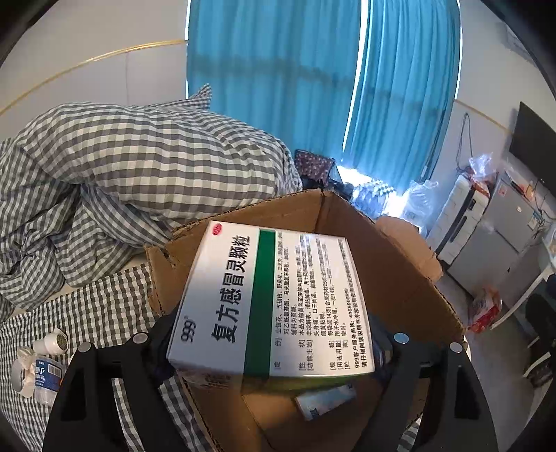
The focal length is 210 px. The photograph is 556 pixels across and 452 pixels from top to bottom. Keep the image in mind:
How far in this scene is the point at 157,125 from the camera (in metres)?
0.22

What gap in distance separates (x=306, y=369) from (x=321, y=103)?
6.556 ft

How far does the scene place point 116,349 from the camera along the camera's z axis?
0.06 meters

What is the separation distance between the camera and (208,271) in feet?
0.29

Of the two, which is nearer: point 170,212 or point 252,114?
point 170,212

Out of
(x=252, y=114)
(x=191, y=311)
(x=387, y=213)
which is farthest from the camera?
(x=387, y=213)

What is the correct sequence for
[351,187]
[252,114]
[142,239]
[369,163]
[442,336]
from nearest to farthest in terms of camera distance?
[442,336] < [142,239] < [252,114] < [351,187] < [369,163]

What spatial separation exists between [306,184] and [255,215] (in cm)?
147.2

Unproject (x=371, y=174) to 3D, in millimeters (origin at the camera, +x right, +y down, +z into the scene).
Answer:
(1062, -667, 1994)

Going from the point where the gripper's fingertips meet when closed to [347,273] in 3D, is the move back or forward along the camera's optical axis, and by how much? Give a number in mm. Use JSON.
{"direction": "back", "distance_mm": 34}

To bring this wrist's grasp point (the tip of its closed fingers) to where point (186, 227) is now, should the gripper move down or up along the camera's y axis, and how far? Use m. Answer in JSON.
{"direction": "up", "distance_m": 0.047}

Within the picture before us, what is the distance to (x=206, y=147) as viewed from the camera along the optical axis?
0.24m

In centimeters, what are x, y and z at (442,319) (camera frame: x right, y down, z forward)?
(18.9, 8.9, 16.5)

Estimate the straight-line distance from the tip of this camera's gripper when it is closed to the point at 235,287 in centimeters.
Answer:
5.1

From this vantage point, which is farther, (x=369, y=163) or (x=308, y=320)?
(x=369, y=163)

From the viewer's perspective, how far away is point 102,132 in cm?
17.0

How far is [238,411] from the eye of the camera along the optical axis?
183 mm

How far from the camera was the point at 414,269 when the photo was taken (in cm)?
20.0

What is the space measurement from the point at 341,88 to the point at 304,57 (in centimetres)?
51.7

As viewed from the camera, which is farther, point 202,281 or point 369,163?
point 369,163

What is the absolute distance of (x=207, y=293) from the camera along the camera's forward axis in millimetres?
80

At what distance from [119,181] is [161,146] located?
62mm

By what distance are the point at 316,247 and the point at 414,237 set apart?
0.19 metres

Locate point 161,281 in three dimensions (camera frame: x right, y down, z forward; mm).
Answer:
(-112, 45, 199)

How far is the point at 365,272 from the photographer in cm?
27.1

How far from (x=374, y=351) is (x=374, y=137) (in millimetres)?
2234

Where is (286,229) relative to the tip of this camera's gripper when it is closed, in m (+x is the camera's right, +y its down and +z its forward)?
(0.024, -0.047, 0.183)
